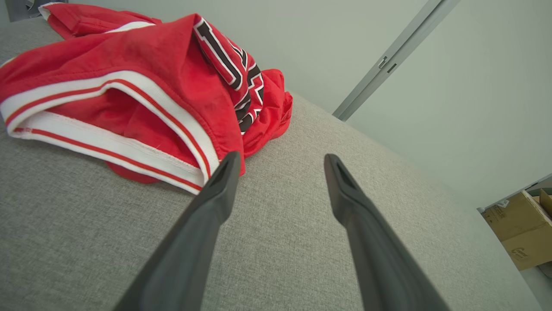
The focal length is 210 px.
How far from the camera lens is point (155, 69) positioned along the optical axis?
0.139 meters

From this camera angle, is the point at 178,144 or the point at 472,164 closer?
the point at 178,144

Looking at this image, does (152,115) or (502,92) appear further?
(502,92)

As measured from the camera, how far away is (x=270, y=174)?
0.783 feet

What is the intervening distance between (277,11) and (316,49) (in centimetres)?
14.7

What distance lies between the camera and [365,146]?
0.410 meters

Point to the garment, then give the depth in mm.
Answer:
(130, 77), 141 mm

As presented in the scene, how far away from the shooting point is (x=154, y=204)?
0.544 feet

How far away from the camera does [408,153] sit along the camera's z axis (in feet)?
2.609

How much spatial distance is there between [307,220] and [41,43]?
349mm

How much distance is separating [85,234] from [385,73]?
2.467 ft

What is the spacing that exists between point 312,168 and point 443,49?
60.3 cm

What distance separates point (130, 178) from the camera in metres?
0.166

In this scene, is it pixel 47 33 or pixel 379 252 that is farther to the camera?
pixel 47 33

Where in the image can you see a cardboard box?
[517,229]

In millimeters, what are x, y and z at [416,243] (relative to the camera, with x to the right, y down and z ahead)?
(194, 129, 280)

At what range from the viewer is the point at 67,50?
15.2cm

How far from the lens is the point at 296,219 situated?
21.8 cm

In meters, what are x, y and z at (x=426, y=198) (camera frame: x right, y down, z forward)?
(0.287, 0.095, 0.390)
